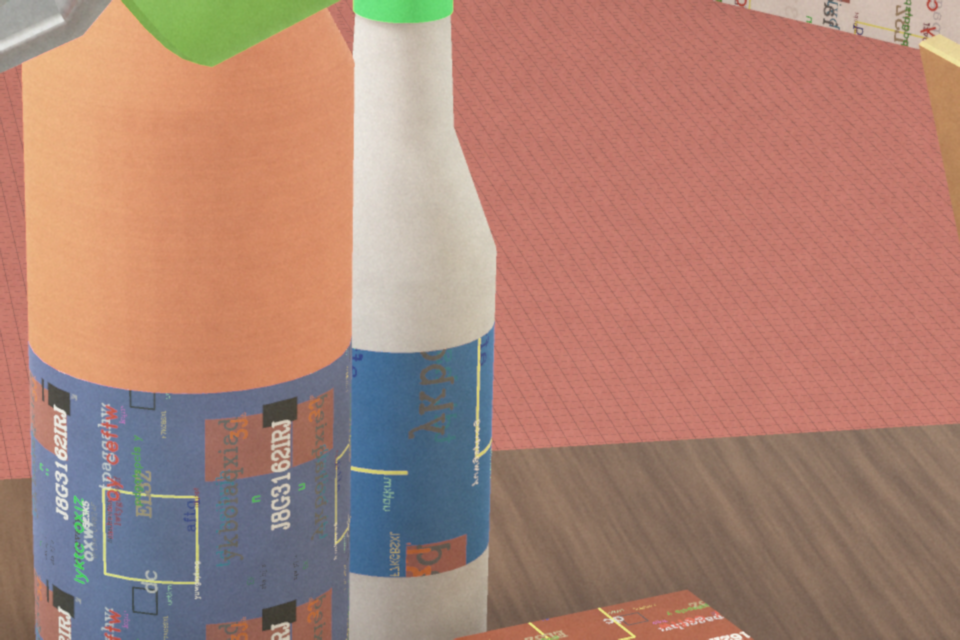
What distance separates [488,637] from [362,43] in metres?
0.187

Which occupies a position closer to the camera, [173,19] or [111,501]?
[173,19]

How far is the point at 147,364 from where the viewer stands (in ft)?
2.897

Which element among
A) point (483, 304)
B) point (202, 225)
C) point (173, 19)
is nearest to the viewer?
point (173, 19)

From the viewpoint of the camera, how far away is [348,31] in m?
4.134

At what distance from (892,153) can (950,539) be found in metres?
2.567

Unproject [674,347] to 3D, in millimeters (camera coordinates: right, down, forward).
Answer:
(181, 26, 3153)

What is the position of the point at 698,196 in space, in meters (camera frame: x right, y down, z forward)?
(0.230, -0.130, 3.570)

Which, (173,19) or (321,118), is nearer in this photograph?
(173,19)

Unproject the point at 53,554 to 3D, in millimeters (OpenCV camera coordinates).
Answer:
(-116, 64, 921)

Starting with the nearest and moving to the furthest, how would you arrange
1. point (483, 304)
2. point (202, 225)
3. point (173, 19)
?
1. point (173, 19)
2. point (202, 225)
3. point (483, 304)

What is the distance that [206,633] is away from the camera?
0.910 m

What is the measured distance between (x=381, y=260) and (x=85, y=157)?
0.168m

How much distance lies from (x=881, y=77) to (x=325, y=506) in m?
3.143

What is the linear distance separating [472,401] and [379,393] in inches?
1.23

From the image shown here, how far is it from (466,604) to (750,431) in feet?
6.271

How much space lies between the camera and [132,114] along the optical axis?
86.0cm

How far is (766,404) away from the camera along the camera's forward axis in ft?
9.926

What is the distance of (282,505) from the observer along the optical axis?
906 millimetres

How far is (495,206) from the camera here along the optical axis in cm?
352.4

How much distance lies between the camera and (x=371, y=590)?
3.464 feet

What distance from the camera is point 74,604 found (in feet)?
3.014
